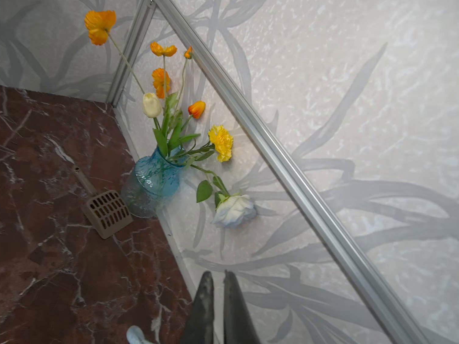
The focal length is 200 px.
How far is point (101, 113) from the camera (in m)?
0.705
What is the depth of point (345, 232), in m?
0.313
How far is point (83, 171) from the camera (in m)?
0.543
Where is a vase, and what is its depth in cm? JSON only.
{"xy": [152, 184], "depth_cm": 50.2}
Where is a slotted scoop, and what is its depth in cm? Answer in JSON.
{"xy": [105, 210], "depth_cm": 49.7}
